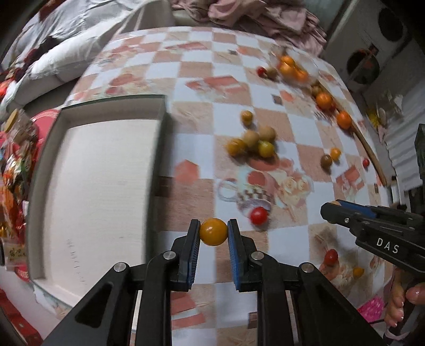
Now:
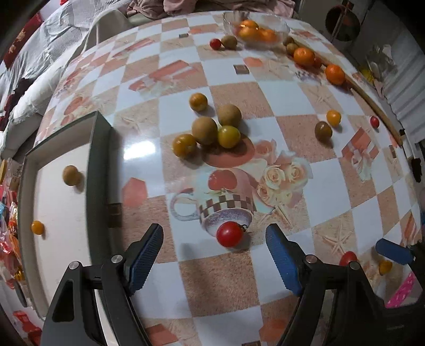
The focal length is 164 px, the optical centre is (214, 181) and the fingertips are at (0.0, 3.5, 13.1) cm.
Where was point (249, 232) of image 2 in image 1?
[269, 218]
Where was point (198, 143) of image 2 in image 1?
[245, 148]
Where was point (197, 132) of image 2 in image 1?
[247, 141]
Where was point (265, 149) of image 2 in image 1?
[286, 165]
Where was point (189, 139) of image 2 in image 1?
[242, 144]
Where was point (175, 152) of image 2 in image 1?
[228, 150]
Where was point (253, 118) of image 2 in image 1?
[281, 140]
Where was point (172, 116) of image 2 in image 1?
[225, 122]
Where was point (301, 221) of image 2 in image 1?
[302, 218]
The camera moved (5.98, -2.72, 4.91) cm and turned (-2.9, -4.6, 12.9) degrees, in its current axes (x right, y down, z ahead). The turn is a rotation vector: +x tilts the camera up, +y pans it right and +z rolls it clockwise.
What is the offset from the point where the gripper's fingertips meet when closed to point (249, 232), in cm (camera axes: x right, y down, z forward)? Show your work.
Same point in image 1: (269, 218)
Lens distortion: small
With the camera's turn undone = (269, 218) rotated by (2.9, 4.6, -12.9) degrees = (290, 196)
Disparity in x = 290 - 249 = 41 px
Pixels from centre = 290 - 214 = 76 px
Depth = (focal length * move right - pixels from centre * move ahead) / disparity = (164 * 5.98 - 76 * 4.91) / 41 = (980.72 - 373.16) / 41 = 607.56 / 41 = 14.8 cm
Right of the camera ~ 3.4 cm
Down from the camera ~ 4.8 cm
Offset = (right, down, depth) - fingertips = (3.4, 4.8, 14.8) - (0.0, 3.5, 13.1) = (3.4, 1.3, 1.7) cm
Is that point where the fingertips would close? maybe
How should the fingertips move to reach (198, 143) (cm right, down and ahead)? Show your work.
Same point in image 1: (245, 148)
Lens distortion: small
With the camera's turn undone = (245, 148) rotated by (2.9, 4.6, -12.9) degrees = (250, 131)
Disparity in x = 250 - 198 = 52 px
Pixels from centre = 250 - 214 = 36 px
Depth = (focal length * move right - pixels from centre * move ahead) / disparity = (164 * 5.98 - 36 * 4.91) / 52 = (980.72 - 176.76) / 52 = 803.96 / 52 = 15.5 cm
Right of the camera = (x - centre x) * depth / focal length = (198 - 214) * 15.5 / 164 = -1.5 cm
Down from the camera = (y - centre y) * depth / focal length = (143 - 181) * 15.5 / 164 = -3.6 cm
Offset = (right, down, depth) - fingertips = (-1.5, -3.6, 15.5) - (0.0, 3.5, 13.1) = (-1.5, -7.1, 2.4) cm
Is that point where the fingertips would close? no
